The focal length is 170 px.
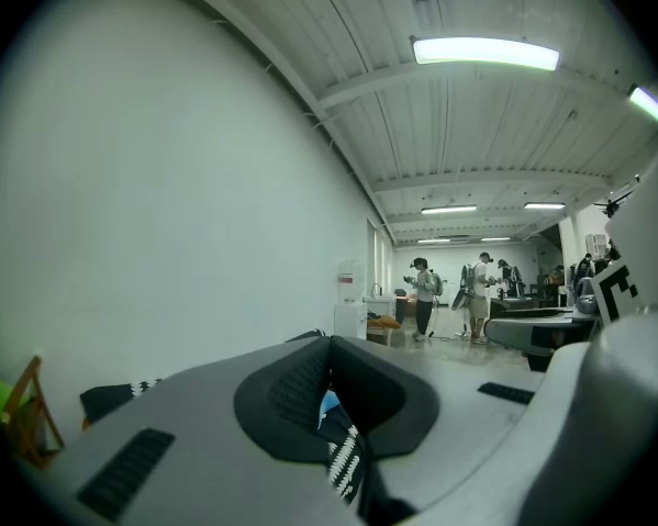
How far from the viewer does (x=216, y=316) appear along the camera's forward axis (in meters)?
0.71

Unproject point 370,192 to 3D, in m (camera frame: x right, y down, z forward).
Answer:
(0.776, -1.298, 2.865)

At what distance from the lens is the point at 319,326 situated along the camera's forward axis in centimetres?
156.0

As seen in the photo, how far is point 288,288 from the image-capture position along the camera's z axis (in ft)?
3.90

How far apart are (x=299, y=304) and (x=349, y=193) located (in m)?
1.80

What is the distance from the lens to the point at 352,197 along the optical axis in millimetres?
2452

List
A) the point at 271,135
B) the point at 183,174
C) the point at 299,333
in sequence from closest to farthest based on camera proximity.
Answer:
the point at 183,174 → the point at 271,135 → the point at 299,333

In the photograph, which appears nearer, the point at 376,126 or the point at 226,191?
the point at 226,191

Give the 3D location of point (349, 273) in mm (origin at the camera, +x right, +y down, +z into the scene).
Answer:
(234, 124, 1857)

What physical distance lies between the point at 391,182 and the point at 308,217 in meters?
2.15

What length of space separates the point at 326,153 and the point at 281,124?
0.79 m

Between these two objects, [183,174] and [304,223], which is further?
[304,223]

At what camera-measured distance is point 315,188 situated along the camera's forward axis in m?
1.52

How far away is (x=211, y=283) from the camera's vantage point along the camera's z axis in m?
0.70

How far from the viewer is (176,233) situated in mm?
544

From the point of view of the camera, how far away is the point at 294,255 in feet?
4.11

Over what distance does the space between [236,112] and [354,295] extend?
1904mm

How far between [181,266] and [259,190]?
625mm

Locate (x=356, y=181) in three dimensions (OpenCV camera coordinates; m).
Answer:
(0.483, -1.419, 2.686)

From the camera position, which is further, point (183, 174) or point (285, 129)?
point (285, 129)

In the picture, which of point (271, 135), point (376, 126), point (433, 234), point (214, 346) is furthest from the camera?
point (433, 234)

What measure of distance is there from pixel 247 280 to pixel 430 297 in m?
2.99

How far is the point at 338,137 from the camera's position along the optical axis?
5.230ft
